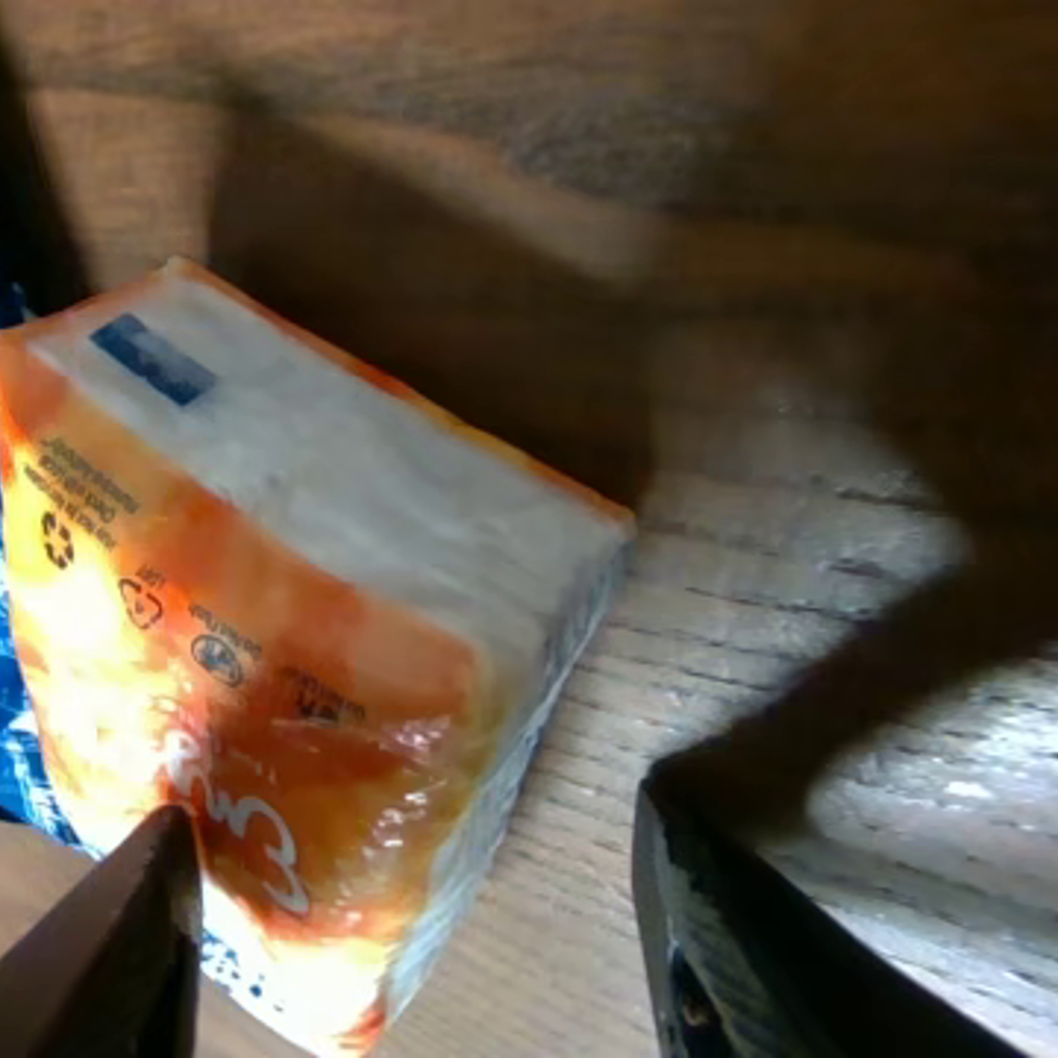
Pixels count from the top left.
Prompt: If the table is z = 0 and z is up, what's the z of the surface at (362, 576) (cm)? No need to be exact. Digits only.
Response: 2

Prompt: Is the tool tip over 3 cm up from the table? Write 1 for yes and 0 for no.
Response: 0.

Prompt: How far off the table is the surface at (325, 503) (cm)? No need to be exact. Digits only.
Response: 2

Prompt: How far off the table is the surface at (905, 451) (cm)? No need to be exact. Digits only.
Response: 0

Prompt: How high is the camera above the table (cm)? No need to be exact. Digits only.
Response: 6

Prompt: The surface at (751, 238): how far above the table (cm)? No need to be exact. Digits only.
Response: 0

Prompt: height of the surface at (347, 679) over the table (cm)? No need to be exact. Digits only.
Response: 3

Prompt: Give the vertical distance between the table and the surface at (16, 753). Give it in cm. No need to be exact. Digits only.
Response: 2

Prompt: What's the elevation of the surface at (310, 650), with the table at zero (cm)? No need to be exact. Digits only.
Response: 3

